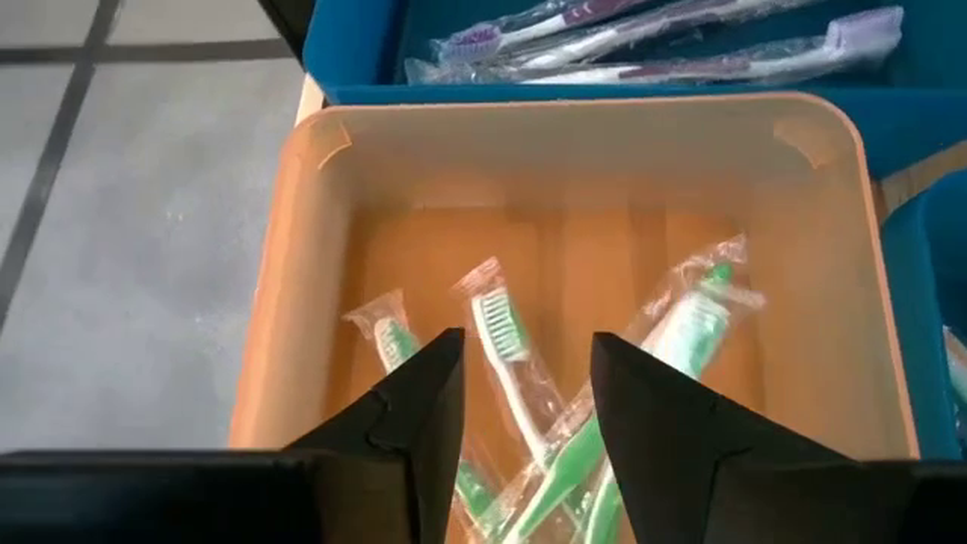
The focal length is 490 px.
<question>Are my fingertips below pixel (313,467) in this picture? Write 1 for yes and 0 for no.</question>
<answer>0.</answer>
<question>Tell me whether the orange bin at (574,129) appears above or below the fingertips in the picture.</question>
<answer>Above.</answer>
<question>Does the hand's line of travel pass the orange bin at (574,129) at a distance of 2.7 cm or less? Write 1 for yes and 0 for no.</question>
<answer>0</answer>
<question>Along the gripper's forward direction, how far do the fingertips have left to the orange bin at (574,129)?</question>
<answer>83 mm.</answer>
